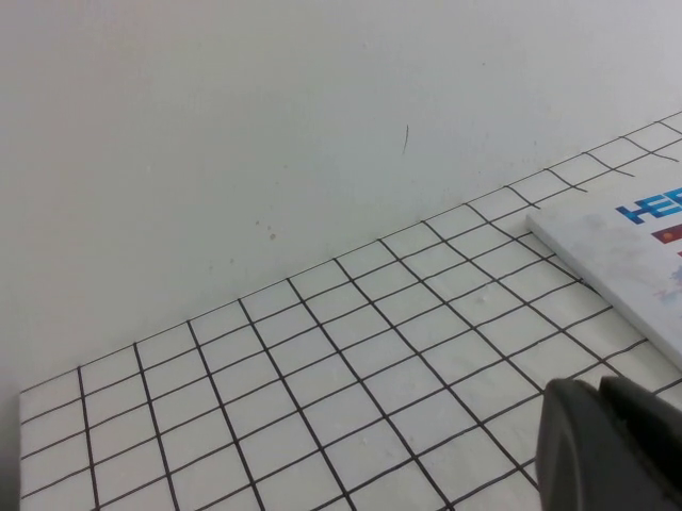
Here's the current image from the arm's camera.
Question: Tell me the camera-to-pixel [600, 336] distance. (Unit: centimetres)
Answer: 46.4

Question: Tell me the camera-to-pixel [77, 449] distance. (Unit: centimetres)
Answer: 50.7

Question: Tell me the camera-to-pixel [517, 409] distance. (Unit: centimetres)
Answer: 44.5

